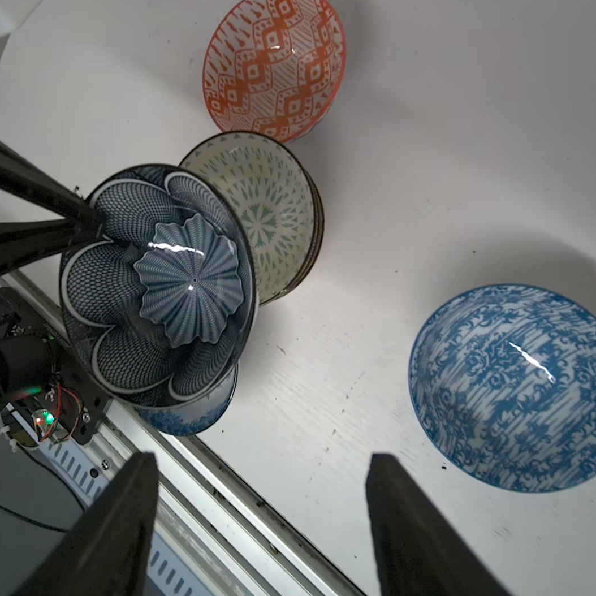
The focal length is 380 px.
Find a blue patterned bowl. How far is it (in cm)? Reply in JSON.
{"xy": [520, 376], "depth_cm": 26.8}
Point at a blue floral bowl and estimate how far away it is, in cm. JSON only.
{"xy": [158, 286], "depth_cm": 23.5}
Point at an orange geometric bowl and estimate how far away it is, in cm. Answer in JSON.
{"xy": [275, 53], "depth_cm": 33.6}
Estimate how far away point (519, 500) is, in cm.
27.5
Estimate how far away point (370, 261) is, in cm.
31.6
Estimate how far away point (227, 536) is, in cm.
35.4
